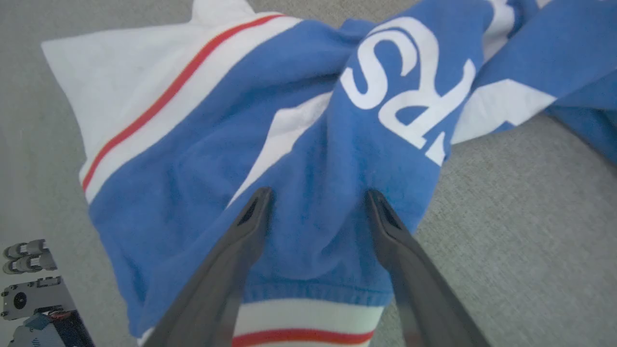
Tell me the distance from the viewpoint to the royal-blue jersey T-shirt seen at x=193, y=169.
Estimated at 121 mm.
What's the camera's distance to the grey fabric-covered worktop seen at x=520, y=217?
The camera is 107 mm from the grey fabric-covered worktop seen at x=520, y=217.
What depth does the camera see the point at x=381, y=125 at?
Estimated at 101 mm.
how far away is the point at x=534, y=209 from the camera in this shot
The camera is 108 mm from the point at x=534, y=209.
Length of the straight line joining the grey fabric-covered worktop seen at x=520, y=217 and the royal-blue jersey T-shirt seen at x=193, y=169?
Around 159 mm, point to point.
